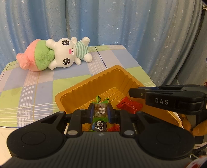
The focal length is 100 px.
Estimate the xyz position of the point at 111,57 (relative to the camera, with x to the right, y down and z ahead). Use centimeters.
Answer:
(5.0, -11.5, 45.2)

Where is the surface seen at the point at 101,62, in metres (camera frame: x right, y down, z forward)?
(0.000, -0.086, 0.423)

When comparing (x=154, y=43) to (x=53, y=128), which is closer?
(x=53, y=128)

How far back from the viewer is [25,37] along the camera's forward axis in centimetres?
41.7

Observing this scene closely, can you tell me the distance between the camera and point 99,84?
281mm

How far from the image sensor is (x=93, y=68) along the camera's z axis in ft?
1.293

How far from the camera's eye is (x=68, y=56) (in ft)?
1.146

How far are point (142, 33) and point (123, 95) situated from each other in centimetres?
60.0

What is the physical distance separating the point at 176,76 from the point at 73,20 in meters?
1.267

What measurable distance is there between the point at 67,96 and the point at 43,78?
195mm

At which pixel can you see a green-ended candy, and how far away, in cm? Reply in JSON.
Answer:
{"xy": [100, 112], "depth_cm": 13.8}

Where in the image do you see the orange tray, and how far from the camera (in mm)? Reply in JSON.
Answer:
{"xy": [77, 89], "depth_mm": 238}

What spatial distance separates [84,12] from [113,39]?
255 millimetres

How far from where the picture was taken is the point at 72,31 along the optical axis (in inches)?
19.05

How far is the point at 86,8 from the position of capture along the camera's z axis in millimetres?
452

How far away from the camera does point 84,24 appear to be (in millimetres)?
523

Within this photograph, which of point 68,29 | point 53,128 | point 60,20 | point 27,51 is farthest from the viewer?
point 68,29

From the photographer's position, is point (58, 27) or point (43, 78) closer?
point (43, 78)

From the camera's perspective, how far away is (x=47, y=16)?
34.0 centimetres
